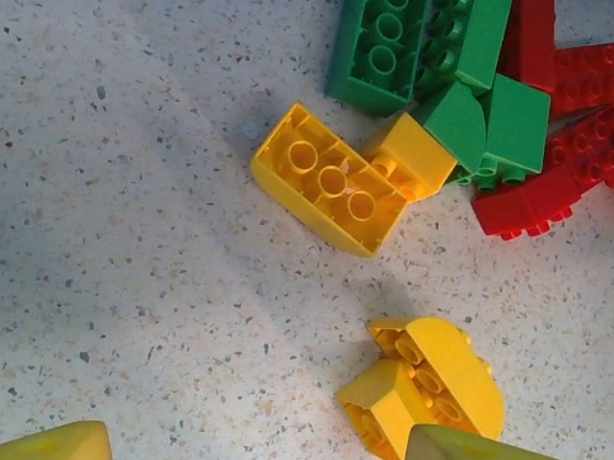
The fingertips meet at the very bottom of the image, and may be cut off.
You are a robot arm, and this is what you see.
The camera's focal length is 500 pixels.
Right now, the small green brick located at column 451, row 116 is 0.174 m from the gripper tips.
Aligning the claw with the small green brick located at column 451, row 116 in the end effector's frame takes 0.081 m to the right and 0.036 m up.
